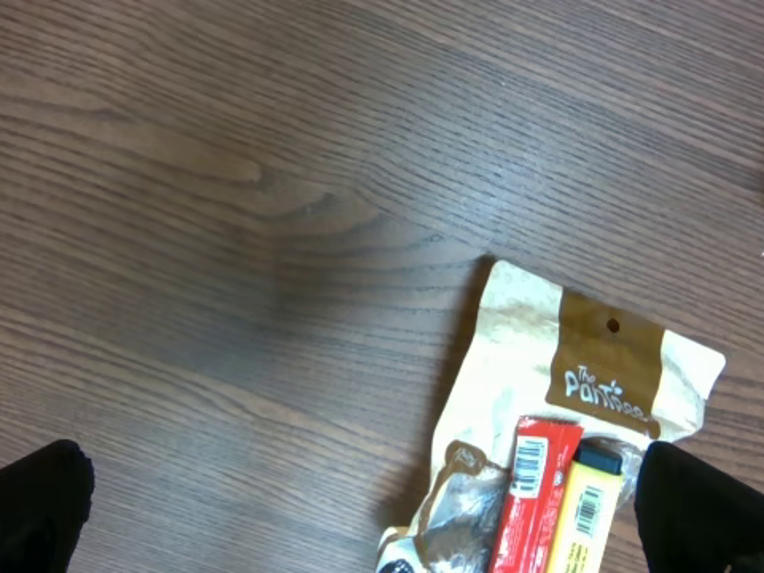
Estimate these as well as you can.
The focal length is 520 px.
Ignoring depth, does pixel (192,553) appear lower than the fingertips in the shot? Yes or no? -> Yes.
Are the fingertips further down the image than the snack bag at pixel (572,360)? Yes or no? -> Yes.
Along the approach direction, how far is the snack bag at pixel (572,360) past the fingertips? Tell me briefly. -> 14.8 cm from the fingertips.
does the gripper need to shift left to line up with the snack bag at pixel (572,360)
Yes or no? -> No.
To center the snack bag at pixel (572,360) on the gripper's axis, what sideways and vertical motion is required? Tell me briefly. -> Shift 11.2 cm right and 7.6 cm down.
